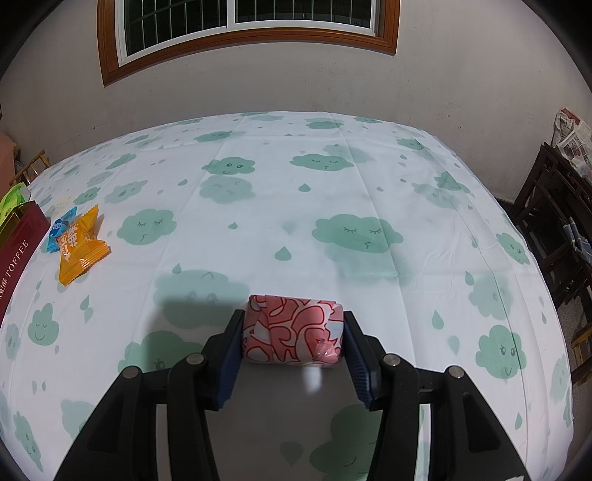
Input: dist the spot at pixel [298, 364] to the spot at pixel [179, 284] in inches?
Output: 3.8in
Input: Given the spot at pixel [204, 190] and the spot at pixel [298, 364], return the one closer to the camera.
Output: the spot at pixel [298, 364]
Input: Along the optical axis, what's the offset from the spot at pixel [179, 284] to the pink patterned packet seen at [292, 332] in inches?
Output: -1.6in
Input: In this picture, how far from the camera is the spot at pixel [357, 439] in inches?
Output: 3.3in
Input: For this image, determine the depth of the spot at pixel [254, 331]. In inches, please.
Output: 4.0in
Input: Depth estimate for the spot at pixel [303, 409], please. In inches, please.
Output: 3.8in
